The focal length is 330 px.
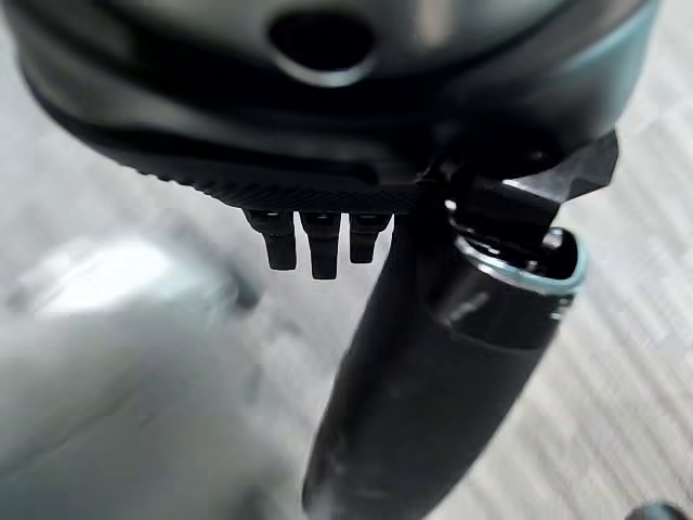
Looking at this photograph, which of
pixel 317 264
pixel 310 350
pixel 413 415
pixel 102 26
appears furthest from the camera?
pixel 310 350

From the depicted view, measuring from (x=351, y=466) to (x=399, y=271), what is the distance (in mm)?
66

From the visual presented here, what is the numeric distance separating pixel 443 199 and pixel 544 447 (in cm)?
67.7

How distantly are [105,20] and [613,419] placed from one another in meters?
0.816

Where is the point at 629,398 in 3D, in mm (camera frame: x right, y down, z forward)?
(504, 236, 619)

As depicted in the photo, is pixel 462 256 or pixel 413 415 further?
pixel 413 415

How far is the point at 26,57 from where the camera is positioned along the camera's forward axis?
0.046 meters

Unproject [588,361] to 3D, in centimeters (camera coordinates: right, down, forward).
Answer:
(42.0, 16.4, 61.1)

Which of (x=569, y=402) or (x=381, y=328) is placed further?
(x=569, y=402)

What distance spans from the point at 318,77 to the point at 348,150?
14mm

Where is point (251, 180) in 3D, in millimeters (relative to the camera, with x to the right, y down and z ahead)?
(-23, -19, 69)

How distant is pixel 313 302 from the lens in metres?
0.545

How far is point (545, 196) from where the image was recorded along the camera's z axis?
67 mm

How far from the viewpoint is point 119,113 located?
0.052 metres

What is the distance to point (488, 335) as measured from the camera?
2.95 inches

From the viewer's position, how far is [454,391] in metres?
0.085

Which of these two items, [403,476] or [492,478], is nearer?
[403,476]

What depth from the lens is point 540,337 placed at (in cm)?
7.6

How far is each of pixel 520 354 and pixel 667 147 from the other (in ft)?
3.038

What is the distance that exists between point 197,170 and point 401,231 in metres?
0.047

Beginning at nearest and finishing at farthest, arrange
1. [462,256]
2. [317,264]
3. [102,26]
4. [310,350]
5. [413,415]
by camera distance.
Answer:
1. [102,26]
2. [462,256]
3. [413,415]
4. [317,264]
5. [310,350]

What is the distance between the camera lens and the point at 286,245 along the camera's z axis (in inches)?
5.49

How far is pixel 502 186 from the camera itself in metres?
0.067
